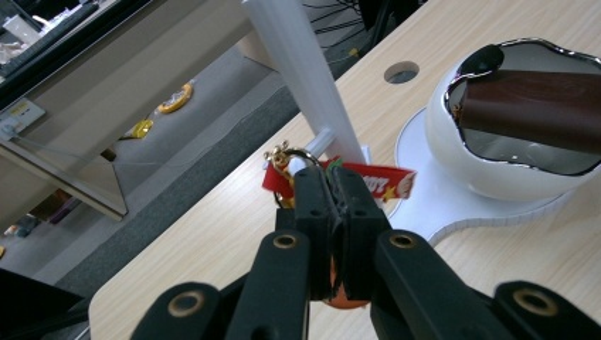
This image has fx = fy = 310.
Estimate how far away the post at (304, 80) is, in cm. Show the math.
Actual size ≈ 1.9 cm
Edge pixels: (288, 88), (329, 70)
Size in pixels = sqrt((329 - 288)^2 + (88 - 70)^2) = 45 px
Distance from the camera = focal length * actual size / size in pixels = 310 * 1.9 / 45 = 13.1 cm
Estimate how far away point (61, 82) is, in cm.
115.1
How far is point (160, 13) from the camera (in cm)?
127.4
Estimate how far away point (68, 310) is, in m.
1.200
